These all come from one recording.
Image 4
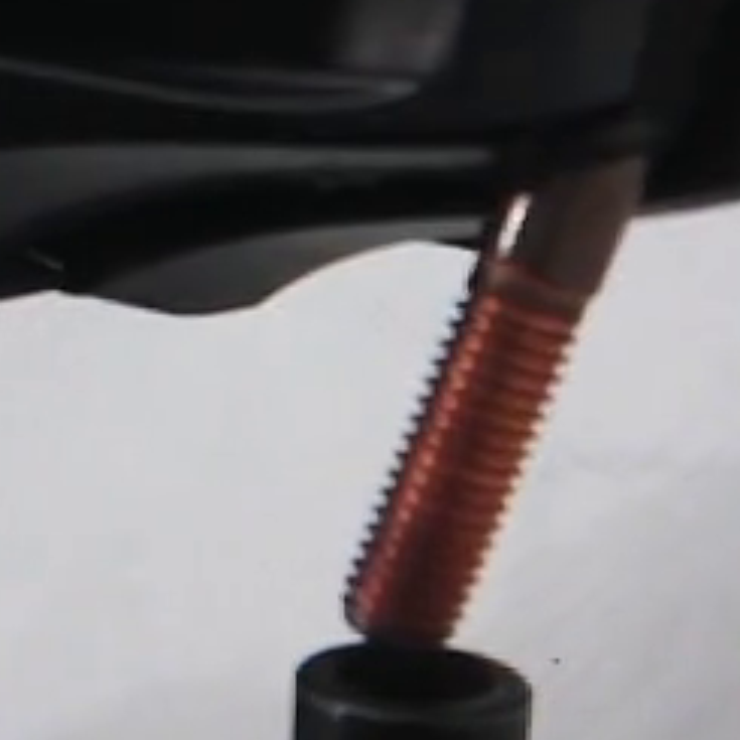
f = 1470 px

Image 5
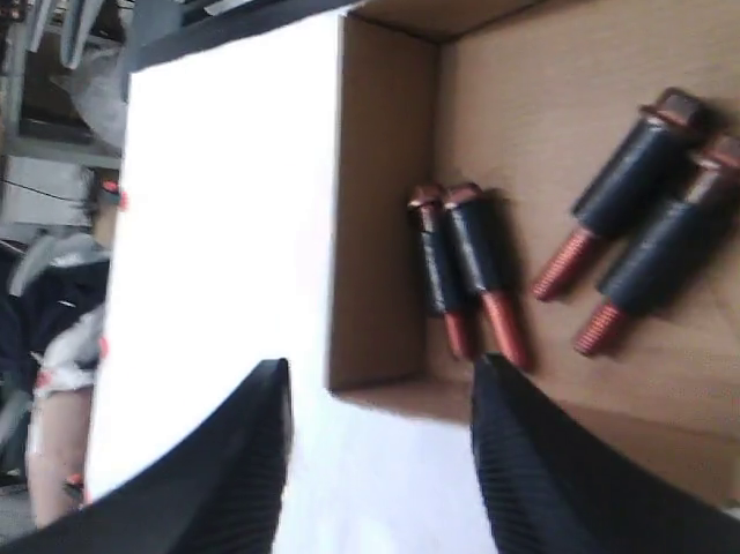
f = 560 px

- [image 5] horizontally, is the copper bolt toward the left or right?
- Right
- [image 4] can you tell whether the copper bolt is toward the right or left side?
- Right
